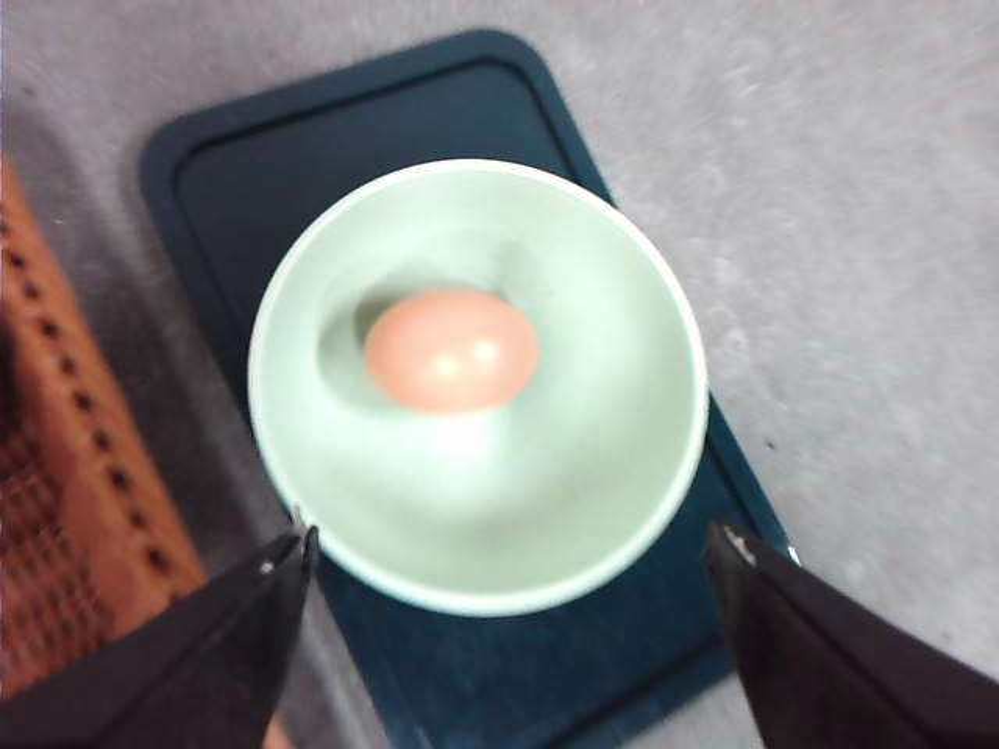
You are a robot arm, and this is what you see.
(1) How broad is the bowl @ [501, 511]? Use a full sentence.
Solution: The real-world width of the bowl @ [501, 511] is close to 13.7 cm.
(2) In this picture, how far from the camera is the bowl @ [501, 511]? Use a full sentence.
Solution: The bowl @ [501, 511] is at a depth of 24.7 cm.
